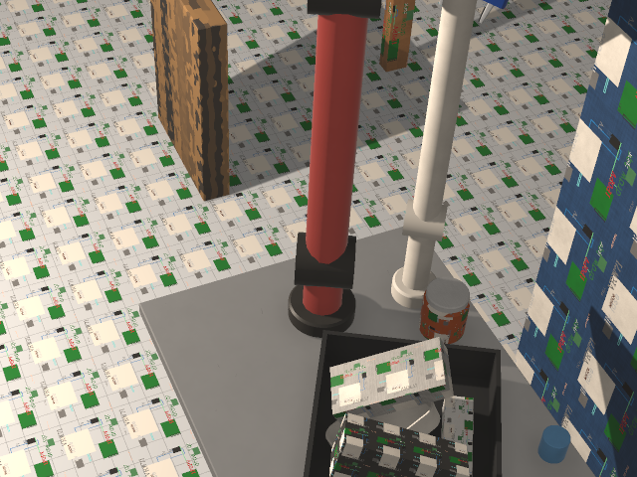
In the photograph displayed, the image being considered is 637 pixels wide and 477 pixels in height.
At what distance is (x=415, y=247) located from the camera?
6.450 ft

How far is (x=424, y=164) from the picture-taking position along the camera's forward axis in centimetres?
183.9

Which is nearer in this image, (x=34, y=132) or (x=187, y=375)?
(x=187, y=375)

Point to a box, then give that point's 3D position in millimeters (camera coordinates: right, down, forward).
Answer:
(391, 381), at (115, 225, 1780)

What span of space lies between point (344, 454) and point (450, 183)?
1836mm

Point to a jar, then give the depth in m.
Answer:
(445,310), 1.931 m

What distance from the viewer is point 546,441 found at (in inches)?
71.09

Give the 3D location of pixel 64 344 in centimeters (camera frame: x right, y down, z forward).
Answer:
(-64.7, 27.0, 287.8)

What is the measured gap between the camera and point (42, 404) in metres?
2.743

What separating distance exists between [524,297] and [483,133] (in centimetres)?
69.1

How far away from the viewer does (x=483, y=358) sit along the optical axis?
75.02 inches

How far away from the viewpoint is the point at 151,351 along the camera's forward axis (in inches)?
113.19

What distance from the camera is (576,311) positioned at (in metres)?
2.434

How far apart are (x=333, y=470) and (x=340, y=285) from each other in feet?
1.209

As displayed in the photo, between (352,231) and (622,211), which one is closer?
(622,211)

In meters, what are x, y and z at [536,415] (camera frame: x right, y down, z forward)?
(0.367, 0.298, 1.897)

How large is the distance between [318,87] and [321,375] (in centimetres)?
48.2

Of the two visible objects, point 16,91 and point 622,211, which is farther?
point 16,91

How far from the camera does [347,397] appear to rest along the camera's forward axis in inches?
70.74
